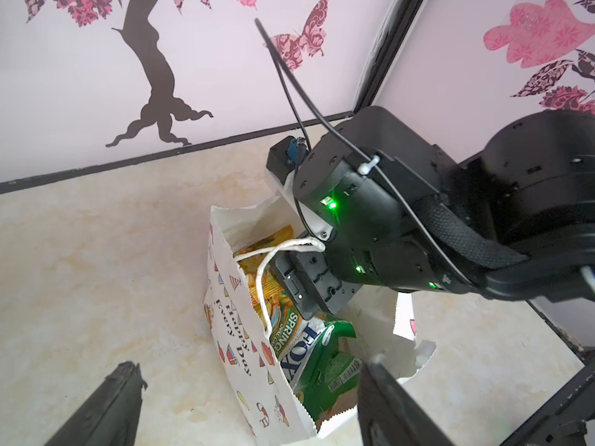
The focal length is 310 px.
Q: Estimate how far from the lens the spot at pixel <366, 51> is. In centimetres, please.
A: around 88.2 centimetres
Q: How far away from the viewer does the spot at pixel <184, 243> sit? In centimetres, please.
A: around 57.6 centimetres
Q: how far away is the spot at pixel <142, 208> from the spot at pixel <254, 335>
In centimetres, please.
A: around 42.8 centimetres
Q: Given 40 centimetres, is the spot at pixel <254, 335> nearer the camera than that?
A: yes
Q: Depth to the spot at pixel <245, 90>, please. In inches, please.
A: around 29.0 inches
